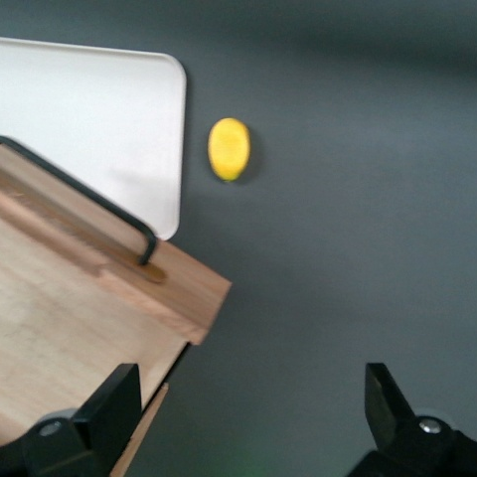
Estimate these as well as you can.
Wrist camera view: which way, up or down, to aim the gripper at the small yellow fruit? Up
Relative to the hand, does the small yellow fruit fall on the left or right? Left
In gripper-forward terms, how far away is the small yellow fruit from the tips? Approx. 38.6 centimeters
